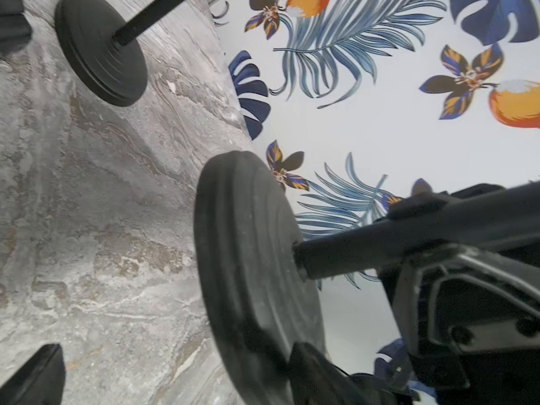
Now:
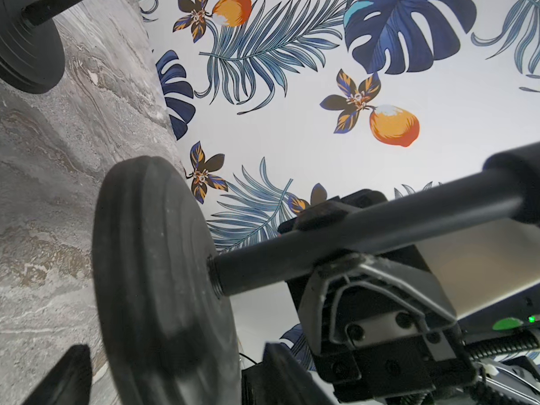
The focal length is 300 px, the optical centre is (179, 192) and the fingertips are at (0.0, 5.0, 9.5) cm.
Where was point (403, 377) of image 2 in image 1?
[528, 393]
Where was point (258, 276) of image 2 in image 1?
[345, 262]
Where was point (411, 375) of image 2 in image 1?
[539, 393]
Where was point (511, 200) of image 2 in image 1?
out of view
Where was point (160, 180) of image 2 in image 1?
[249, 171]
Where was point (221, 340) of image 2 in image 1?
[304, 315]
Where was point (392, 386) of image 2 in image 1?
[511, 402]
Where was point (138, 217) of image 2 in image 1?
[230, 201]
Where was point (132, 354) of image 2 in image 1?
[226, 308]
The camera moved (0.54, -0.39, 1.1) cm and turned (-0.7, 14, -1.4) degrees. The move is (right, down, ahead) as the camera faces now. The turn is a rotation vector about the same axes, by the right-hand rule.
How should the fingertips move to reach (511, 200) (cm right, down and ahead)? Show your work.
Match in image 1: out of view, so can't triangulate
Depth by eye ≈ 10.5 cm
Right of the camera = (x − centre x) × depth ÷ focal length = (511 − 179) × 10.5 ÷ 300 = 11.6 cm
Down from the camera = (y − centre y) × depth ÷ focal length = (200 − 192) × 10.5 ÷ 300 = 0.3 cm
From the fingertips = (right, down, depth) − fingertips = (11.6, 0.3, 10.5) − (0.0, 5.0, 9.5) = (11.6, -4.7, 1.0) cm
Between the fingers? no
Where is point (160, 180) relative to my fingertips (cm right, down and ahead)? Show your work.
Match in image 1: (249, 171)
Lens distortion: small
Corrected for the turn = (249, 171) rotated by (0.7, -14, 1.4) degrees = (175, 169)
Shift in x = 175 − 160 = 15 px
Pixels from centre = 175 − 179 = -4 px
Depth = (focal length × move right − pixels from centre × move ahead) ÷ shift = (300 × 0.54 − (-4) × 1.1) ÷ 15 = (162 − (-4.4)) ÷ 15 = 166.4 ÷ 15 = 11.1 cm
Right of the camera = (x − centre x) × depth ÷ focal length = (160 − 179) × 11.1 ÷ 300 = -0.7 cm
Down from the camera = (y − centre y) × depth ÷ focal length = (180 − 192) × 11.1 ÷ 300 = -0.4 cm
From the fingertips = (right, down, depth) − fingertips = (-0.7, -0.4, 11.1) − (0.0, 5.0, 9.5) = (-0.7, -5.4, 1.6) cm
Between the fingers? no
